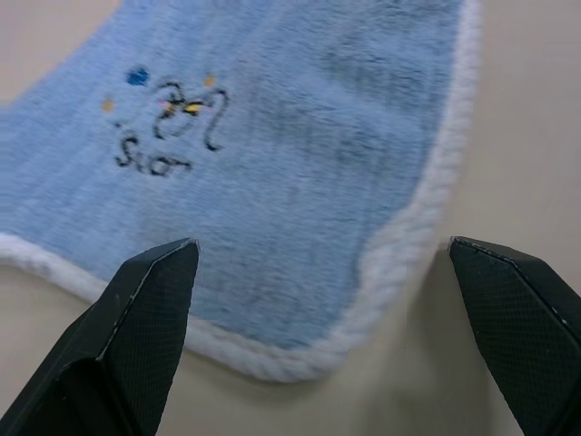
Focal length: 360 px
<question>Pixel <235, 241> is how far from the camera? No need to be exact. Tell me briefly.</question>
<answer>Pixel <235, 241> lies at roughly 11 cm from the camera.</answer>
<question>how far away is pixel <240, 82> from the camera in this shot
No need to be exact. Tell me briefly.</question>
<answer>The range from the camera to pixel <240, 82> is 13 cm.</answer>
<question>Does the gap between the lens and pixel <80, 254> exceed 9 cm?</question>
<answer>yes</answer>
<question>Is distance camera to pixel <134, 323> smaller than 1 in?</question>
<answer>no</answer>
